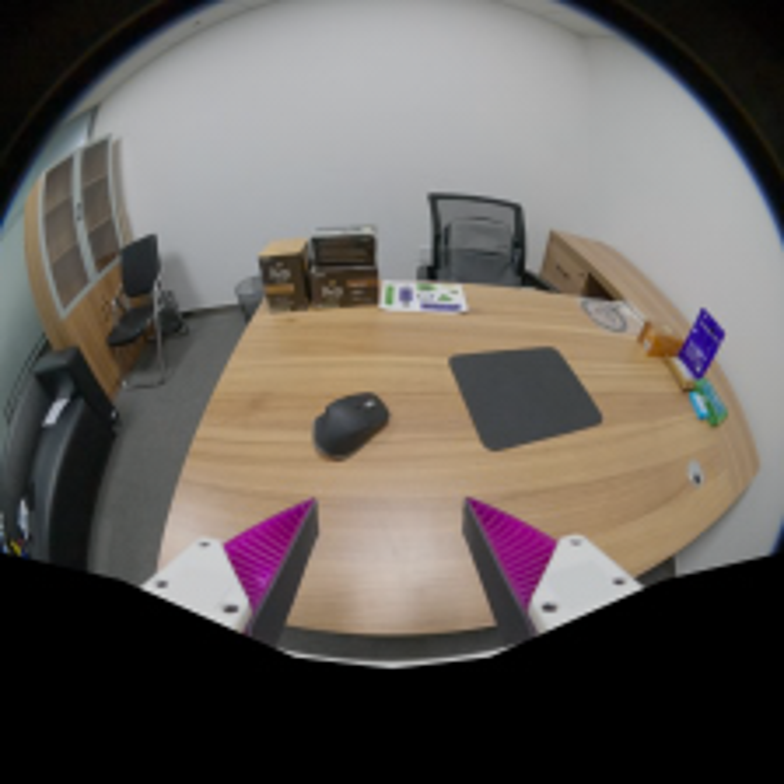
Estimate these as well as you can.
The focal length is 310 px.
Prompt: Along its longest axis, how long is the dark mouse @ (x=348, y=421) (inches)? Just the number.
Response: 4.3

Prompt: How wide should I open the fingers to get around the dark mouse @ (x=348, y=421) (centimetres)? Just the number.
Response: 7.1

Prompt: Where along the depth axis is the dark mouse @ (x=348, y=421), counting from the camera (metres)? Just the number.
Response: 0.403

